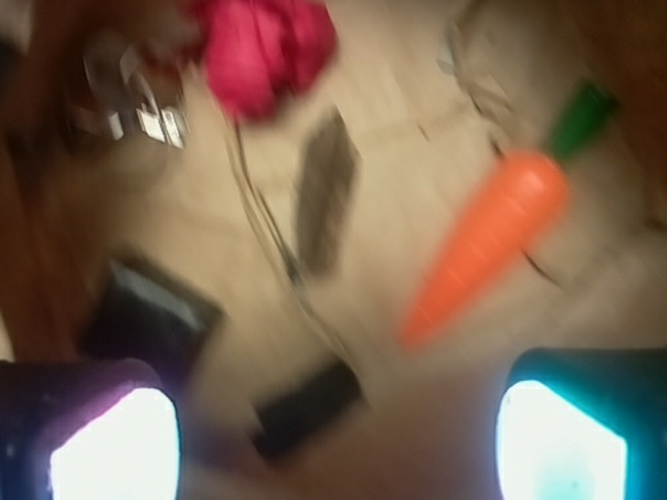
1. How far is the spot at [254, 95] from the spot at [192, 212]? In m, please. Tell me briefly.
The distance separating the spot at [254, 95] and the spot at [192, 212] is roughly 0.062 meters.
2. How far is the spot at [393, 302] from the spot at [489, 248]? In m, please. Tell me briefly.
The distance separating the spot at [393, 302] and the spot at [489, 248] is roughly 0.047 meters.
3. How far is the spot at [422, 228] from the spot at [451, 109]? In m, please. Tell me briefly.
The distance separating the spot at [422, 228] and the spot at [451, 109] is roughly 0.055 meters.
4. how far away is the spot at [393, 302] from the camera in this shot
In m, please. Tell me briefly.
The distance from the camera to the spot at [393, 302] is 0.196 meters.
